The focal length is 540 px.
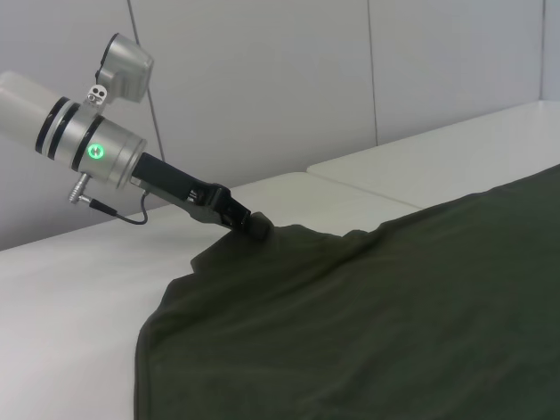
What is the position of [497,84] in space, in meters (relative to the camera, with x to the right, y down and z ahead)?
(0.428, -0.248, 1.068)

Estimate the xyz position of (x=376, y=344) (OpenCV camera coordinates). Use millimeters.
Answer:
(72, 100, 403)

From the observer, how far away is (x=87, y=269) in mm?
606

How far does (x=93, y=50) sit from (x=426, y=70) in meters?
0.578

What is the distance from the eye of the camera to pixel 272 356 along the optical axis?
0.403 meters

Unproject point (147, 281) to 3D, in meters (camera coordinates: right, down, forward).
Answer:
(-0.136, 0.073, 0.558)

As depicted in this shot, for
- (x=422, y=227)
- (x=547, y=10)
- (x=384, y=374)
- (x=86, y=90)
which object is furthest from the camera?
(x=547, y=10)

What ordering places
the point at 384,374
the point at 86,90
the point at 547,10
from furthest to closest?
the point at 547,10, the point at 86,90, the point at 384,374

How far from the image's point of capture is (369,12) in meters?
0.910

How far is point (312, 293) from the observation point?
0.481 meters

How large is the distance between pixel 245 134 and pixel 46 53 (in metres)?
0.305

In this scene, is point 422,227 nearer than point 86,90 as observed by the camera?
Yes

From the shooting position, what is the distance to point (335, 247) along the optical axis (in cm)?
54.6

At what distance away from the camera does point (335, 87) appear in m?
0.922

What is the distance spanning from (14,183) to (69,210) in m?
0.080

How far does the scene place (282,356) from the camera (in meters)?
0.402

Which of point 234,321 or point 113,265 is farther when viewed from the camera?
point 113,265

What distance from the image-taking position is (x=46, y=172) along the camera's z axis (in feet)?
2.507

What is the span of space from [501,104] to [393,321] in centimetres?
80.9

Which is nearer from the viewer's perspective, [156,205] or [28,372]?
[28,372]

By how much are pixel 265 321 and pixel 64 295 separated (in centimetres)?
23.0

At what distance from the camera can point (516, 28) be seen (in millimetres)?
1048

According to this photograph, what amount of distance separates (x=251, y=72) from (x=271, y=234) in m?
0.359
